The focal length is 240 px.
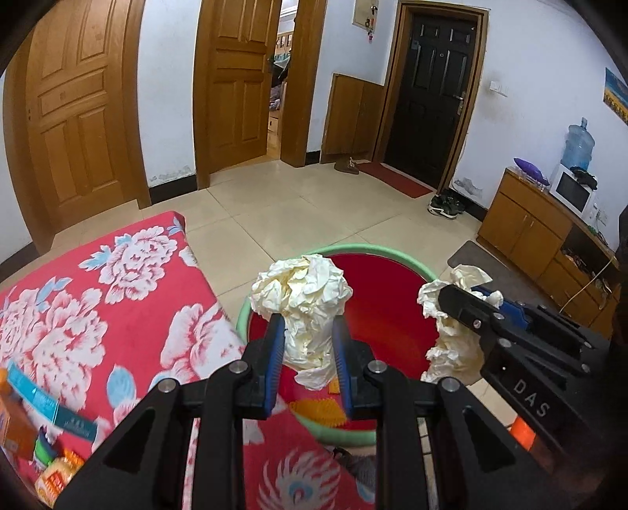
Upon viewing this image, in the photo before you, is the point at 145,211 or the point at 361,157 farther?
the point at 361,157

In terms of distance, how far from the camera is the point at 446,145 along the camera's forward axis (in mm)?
1849

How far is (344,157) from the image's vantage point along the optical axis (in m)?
2.25

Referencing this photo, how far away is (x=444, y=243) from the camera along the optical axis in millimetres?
1367

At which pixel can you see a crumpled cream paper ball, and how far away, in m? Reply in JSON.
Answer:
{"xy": [304, 298], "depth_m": 0.117}

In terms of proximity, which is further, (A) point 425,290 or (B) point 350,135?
(B) point 350,135

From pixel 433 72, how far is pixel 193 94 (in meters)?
2.14

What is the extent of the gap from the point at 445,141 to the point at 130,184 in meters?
2.66

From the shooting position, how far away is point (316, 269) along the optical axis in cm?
13.0

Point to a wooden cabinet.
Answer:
[526,228]

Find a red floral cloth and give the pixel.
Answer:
(98, 298)

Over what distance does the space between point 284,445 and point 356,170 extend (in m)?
2.16

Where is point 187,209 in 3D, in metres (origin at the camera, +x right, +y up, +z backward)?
(-0.760, 0.310, -1.329)

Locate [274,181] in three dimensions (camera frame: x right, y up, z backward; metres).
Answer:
(-0.277, 0.589, -1.732)

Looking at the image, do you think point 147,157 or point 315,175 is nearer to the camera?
point 147,157

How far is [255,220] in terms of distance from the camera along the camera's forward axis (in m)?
1.31

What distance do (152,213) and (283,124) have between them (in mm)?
1373

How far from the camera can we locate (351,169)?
2019 mm

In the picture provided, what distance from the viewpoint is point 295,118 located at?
1.79 meters

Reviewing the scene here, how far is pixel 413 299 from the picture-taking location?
0.30 meters
